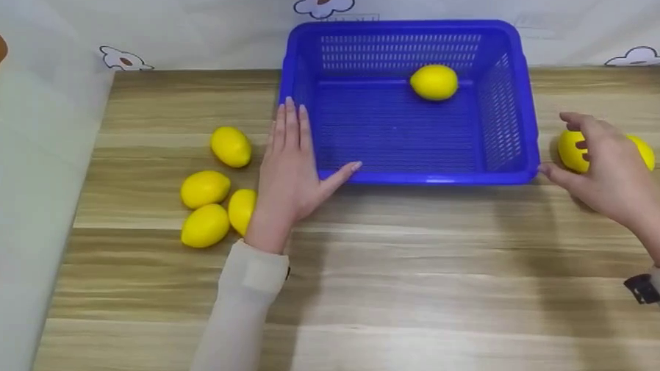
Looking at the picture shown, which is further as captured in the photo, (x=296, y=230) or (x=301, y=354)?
(x=296, y=230)

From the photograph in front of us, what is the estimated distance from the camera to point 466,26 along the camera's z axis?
0.586 meters

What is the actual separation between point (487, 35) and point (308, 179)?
36.8 cm

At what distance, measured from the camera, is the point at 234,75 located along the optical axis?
70.9 centimetres

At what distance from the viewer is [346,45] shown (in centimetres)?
63.4

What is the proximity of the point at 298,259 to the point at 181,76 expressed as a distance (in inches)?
16.12

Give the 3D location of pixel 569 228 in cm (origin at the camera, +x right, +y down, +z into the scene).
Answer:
(35.2, 6.4, 56.6)

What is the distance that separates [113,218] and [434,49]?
588 millimetres

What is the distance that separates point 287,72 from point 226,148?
152 mm

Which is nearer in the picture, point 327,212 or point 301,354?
point 301,354

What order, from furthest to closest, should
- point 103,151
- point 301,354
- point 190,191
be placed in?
1. point 103,151
2. point 190,191
3. point 301,354

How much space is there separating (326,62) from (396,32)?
0.406 feet

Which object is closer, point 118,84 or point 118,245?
point 118,245

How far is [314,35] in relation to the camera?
2.019ft

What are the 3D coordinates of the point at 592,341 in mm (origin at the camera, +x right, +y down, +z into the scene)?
(351, 208, 512)

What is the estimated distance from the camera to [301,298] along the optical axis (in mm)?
555

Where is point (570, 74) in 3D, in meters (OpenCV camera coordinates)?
(0.418, -0.192, 0.675)

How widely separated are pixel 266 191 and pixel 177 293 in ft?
0.752

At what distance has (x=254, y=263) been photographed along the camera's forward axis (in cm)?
42.3

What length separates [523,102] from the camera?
53.4 cm

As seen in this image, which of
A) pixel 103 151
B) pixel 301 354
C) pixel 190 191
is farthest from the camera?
pixel 103 151

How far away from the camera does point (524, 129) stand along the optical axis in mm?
519

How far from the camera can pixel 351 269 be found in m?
0.564
